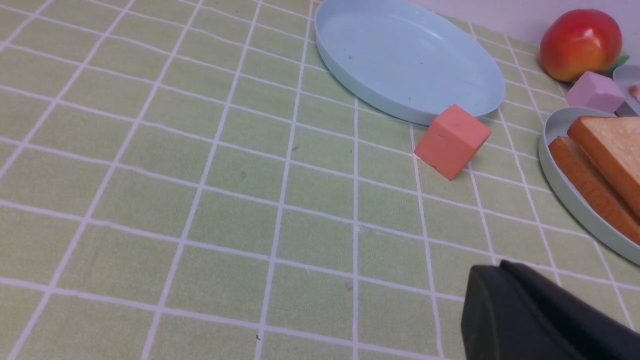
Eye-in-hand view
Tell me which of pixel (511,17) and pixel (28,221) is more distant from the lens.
pixel (511,17)
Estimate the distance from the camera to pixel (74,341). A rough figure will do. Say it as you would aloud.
one hundred ninety-three millimetres
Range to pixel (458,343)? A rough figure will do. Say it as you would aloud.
two hundred fifty-five millimetres
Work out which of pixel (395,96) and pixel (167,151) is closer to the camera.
pixel (167,151)
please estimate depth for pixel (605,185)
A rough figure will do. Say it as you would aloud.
three hundred sixty-eight millimetres
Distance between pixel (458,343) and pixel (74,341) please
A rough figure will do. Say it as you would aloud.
one hundred ninety-three millimetres
